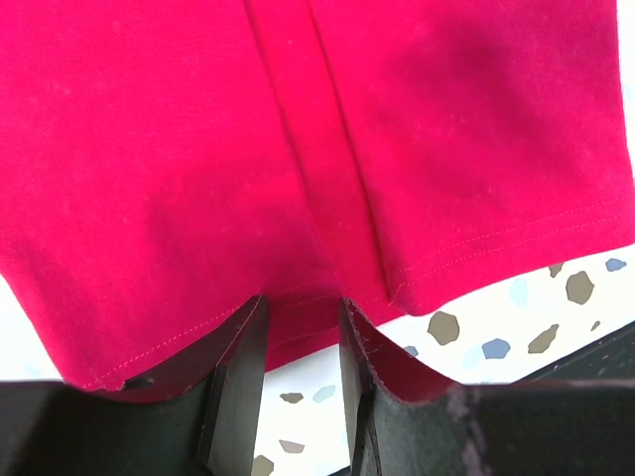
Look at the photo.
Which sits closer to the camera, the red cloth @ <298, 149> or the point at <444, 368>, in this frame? The red cloth @ <298, 149>
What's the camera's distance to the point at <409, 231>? 149 mm
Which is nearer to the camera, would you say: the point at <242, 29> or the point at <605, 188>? The point at <242, 29>
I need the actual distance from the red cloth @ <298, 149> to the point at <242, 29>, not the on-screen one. 42 mm
